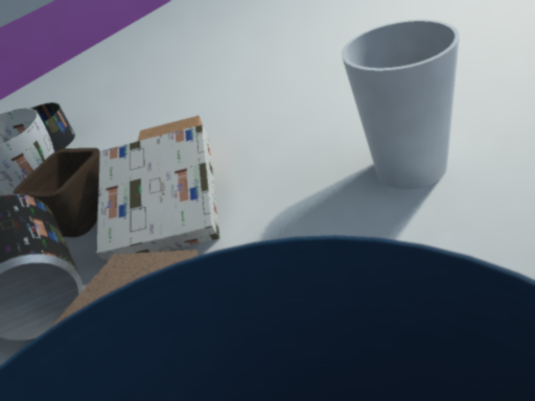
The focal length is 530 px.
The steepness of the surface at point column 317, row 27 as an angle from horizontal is 0°.
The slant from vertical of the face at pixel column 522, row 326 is 1°.
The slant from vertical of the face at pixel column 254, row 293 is 1°.
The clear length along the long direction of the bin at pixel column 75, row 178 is 6.3 centimetres.
